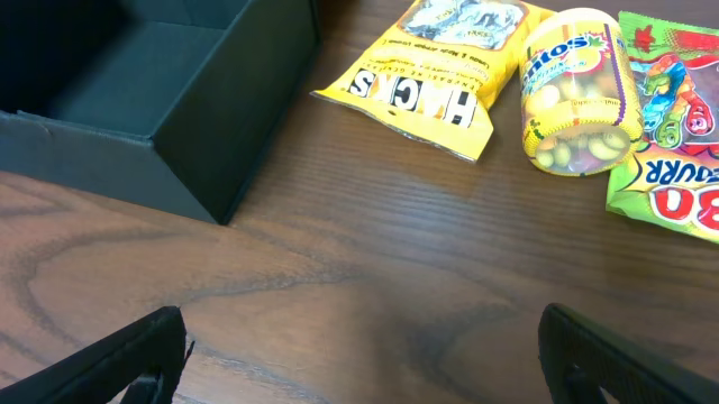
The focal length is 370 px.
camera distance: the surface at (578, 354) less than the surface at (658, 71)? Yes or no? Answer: Yes.
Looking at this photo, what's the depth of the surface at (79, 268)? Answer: The surface at (79, 268) sits about 0.213 meters away.
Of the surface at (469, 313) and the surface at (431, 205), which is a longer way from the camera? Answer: The surface at (431, 205) is further.
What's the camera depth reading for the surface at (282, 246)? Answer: The camera is 0.211 meters from the surface at (282, 246).
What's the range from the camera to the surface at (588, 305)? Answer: The depth is 0.182 meters.
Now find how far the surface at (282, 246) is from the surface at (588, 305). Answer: Looks like 0.164 meters.
